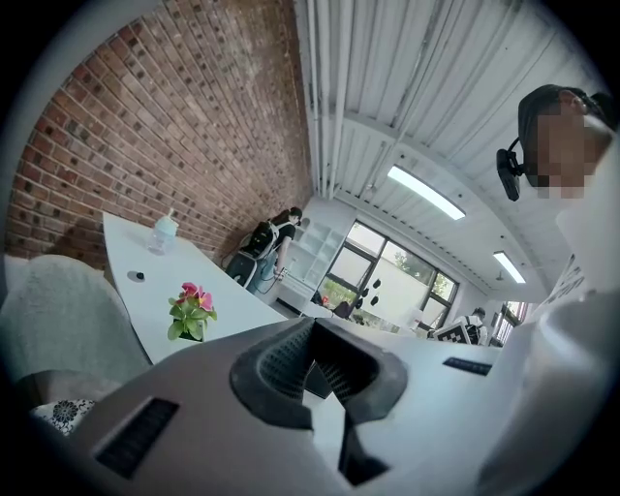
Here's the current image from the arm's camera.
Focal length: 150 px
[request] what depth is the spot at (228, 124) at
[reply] From where the picture was taken, the spot at (228, 124) is about 0.77 metres away.
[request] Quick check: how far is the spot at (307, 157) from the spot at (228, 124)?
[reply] The distance from the spot at (307, 157) to the spot at (228, 124) is 1.53 metres.
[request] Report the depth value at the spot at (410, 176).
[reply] The camera sees the spot at (410, 176) at a depth of 1.47 metres.
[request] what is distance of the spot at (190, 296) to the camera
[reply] Along the camera's viewing axis, the spot at (190, 296) is 0.22 metres out.
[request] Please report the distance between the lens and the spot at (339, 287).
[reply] In camera coordinates, the spot at (339, 287) has a depth of 3.33 metres.
